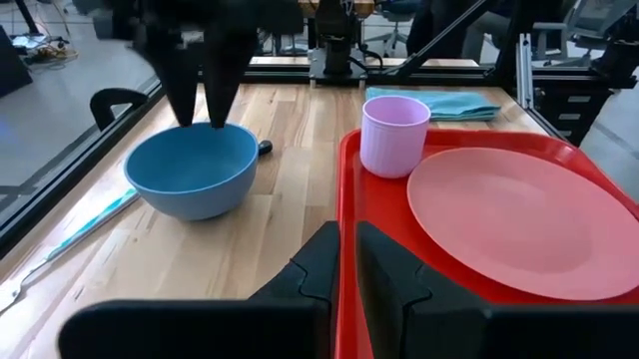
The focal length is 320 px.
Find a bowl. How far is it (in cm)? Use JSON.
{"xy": [190, 168], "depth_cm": 44.0}
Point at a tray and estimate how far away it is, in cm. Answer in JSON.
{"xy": [371, 195], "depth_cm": 42.3}
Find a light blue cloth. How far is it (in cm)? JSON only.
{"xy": [455, 106], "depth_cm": 60.3}
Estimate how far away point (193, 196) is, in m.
0.332
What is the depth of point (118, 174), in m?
0.465
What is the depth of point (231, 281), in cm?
32.5
